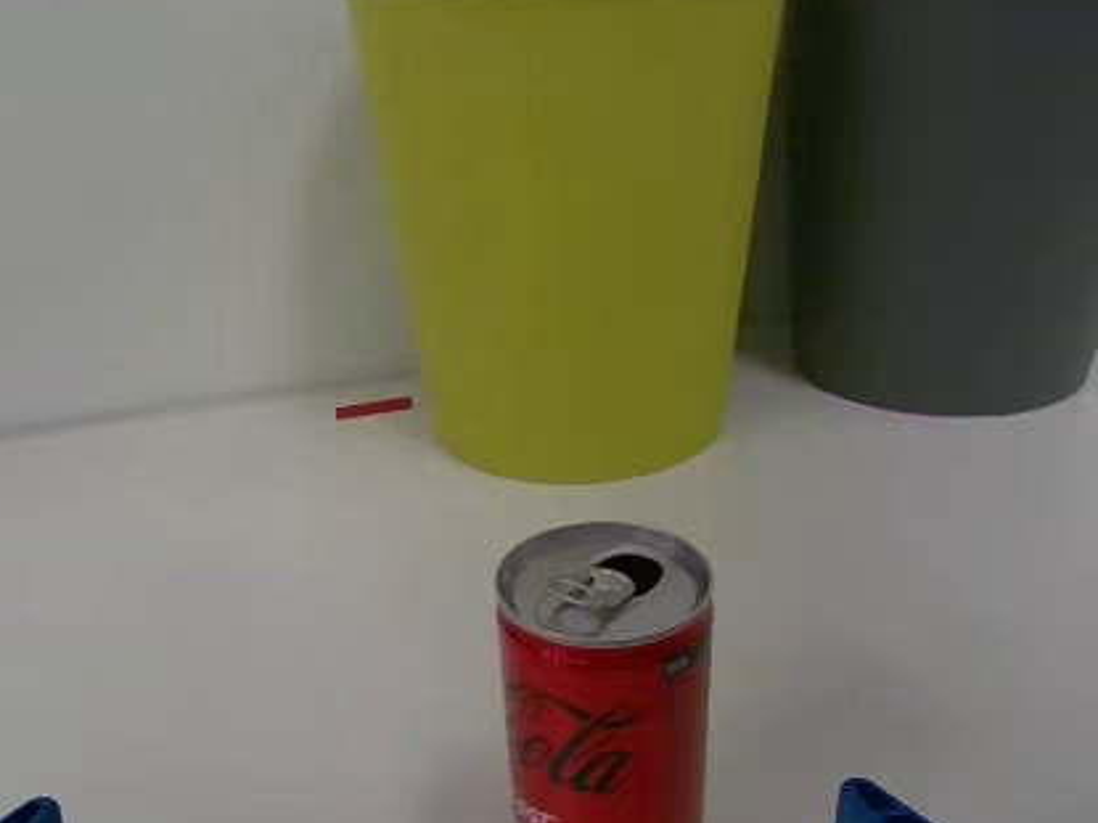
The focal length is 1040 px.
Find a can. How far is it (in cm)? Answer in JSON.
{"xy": [607, 662], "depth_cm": 23.4}
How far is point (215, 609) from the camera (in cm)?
45.0
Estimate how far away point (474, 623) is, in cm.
42.0
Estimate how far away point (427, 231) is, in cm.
47.3
